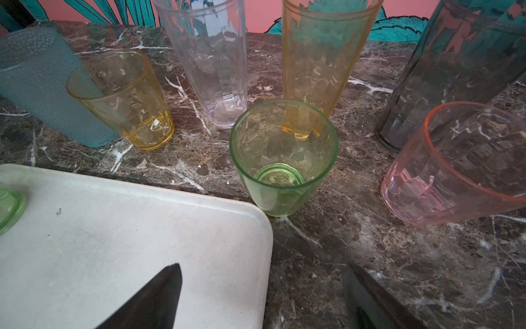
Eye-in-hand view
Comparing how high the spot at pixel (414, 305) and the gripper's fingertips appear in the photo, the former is lower.
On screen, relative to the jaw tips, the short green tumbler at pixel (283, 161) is higher.
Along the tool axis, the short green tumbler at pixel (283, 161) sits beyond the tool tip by 0.147 metres.
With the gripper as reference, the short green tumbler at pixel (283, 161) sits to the right.
